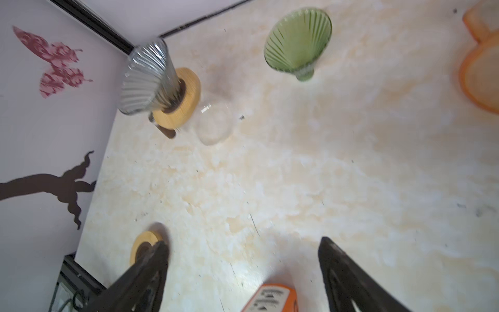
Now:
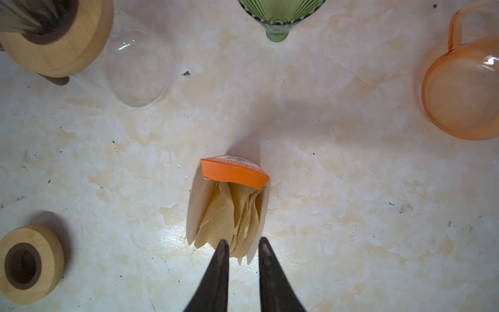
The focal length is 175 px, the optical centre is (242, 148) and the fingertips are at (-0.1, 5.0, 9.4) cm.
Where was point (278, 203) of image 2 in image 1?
[324, 210]
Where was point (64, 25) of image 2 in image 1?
[179, 102]
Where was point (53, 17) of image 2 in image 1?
[175, 99]
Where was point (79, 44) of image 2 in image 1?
[186, 109]
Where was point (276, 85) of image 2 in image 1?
[309, 111]
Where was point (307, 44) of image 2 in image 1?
[331, 75]
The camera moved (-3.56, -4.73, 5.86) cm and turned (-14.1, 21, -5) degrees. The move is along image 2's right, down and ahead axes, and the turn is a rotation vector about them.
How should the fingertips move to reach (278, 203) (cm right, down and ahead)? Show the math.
In image 1: (324, 210)
Lens distortion: small
With the camera's turn undone = (324, 210) rotated by (14.1, -21, 5) degrees = (249, 164)
Disparity in y = 164 - 203 = -39 px
Pixels from centre = 164 - 148 = 16 px
Depth = (focal length * move down - pixels from centre * move ahead) / disparity = (175 * (-4.73) - 16 * 5.86) / (-39) = (-827.75 - 93.76) / (-39) = -921.51 / (-39) = 23.6 cm
Right of the camera ≈ 4.9 cm
Down from the camera ≈ 7.0 cm
Offset = (right, down, depth) - fingertips = (4.9, 7.0, 23.6) - (-0.1, 5.0, 9.4) = (5.0, 2.0, 14.2) cm
If I closed now, would that point be between the fingertips? no
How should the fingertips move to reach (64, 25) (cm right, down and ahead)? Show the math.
In image 1: (179, 102)
Lens distortion: small, but non-square pixels can throw off triangulation
Depth by eye ≈ 13.9 cm
Right of the camera ≈ -14.2 cm
Down from the camera ≈ -9.2 cm
Offset = (right, down, depth) - fingertips = (-14.2, -9.2, 13.9) - (-0.1, 5.0, 9.4) = (-14.1, -14.2, 4.5) cm
If I closed now, would that point be between the fingertips? no
